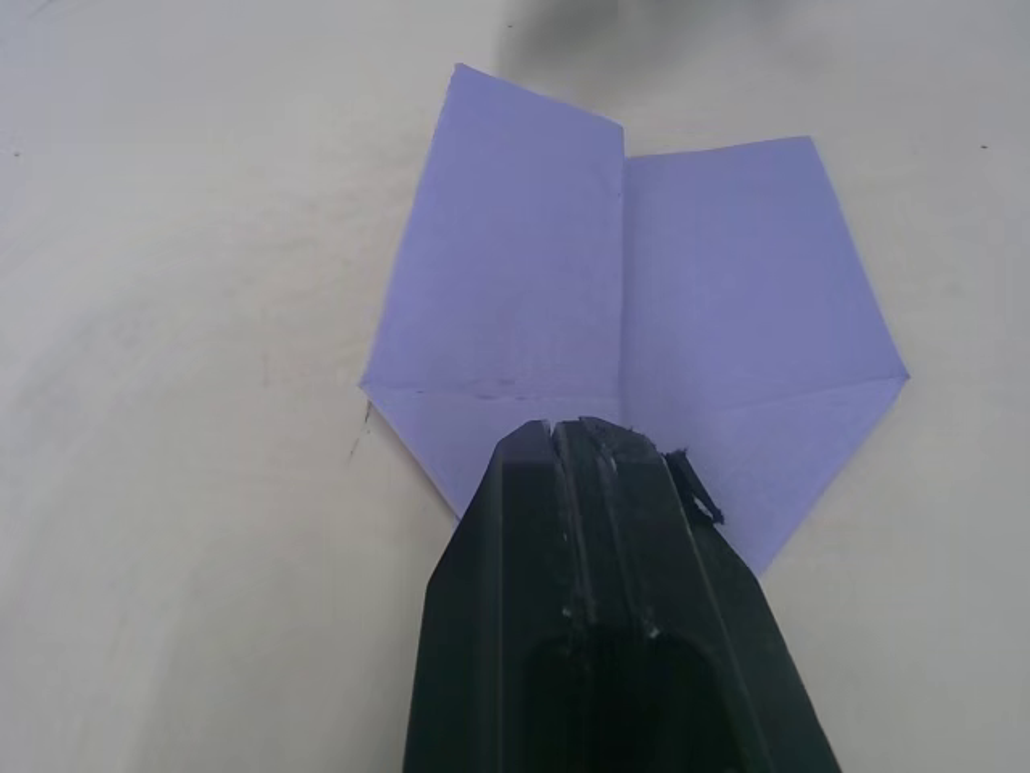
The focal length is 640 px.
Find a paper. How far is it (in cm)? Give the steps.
Position in the image: (681, 297)
Endpoints: (393, 276), (901, 383)
Apparent size = sqrt((901 - 393)^2 + (383 - 276)^2) = 519 px
Actual size ≈ 9.1 cm
Depth = focal length * actual size / apparent size = 640 * 9.1 / 519 = 11.2 cm
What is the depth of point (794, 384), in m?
0.103
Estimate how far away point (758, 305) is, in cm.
11.3
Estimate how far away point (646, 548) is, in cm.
6.1
